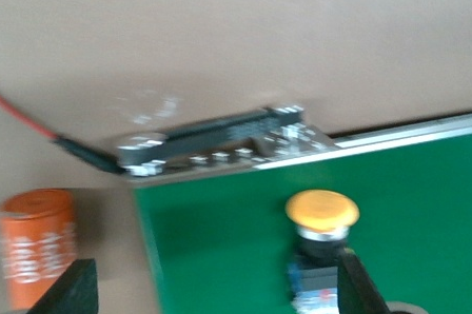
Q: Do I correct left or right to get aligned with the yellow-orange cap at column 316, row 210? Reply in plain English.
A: Right, no doubt.
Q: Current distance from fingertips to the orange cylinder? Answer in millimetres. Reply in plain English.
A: About 175 mm straight-line.
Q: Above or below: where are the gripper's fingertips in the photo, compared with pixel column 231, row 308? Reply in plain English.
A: In the photo, the gripper's fingertips are above pixel column 231, row 308.
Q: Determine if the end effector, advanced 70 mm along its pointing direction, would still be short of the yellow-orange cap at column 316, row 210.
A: Yes
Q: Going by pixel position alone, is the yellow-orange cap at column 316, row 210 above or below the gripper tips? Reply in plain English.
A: In the image, the yellow-orange cap at column 316, row 210 is above the gripper tips.
